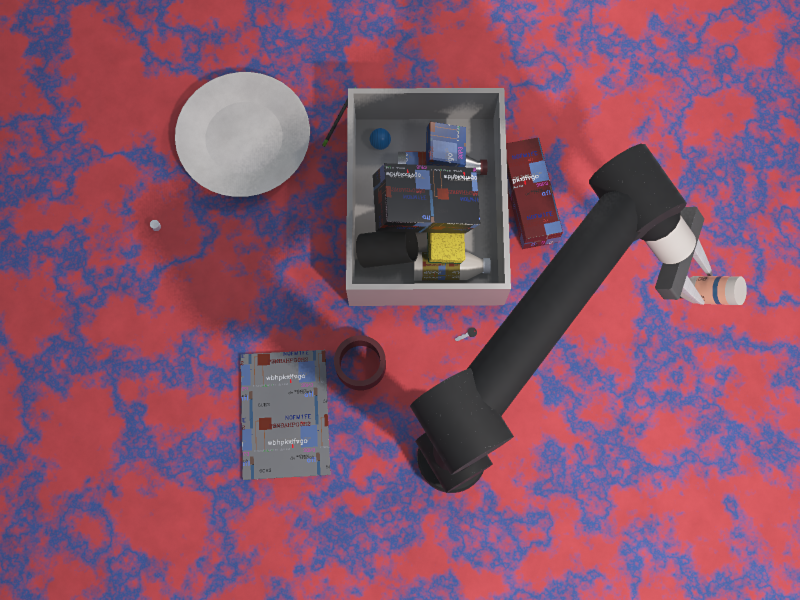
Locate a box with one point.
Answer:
[425,198]

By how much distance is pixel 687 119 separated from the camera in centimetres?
205.7

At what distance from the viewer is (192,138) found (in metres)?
2.033

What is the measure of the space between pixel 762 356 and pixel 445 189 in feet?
2.265

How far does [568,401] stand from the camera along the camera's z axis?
1.910 m

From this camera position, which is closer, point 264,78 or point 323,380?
point 323,380

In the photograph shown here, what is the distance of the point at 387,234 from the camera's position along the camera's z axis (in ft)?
6.210

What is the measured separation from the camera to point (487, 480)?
6.145 feet

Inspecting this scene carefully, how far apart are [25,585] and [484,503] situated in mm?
843

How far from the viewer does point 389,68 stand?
2.086 metres

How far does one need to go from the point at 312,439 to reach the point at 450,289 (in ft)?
1.245

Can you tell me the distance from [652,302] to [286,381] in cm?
72.0

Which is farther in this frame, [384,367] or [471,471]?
[384,367]

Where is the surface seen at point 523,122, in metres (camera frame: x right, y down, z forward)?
(0.251, -0.360, 2.055)

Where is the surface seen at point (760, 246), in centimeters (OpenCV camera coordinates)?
(70.8, -10.5, 198.8)

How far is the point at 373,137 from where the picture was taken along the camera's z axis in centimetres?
200.3

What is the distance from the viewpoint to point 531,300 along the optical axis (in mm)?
1366

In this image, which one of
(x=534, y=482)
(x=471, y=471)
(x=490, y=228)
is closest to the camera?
(x=471, y=471)
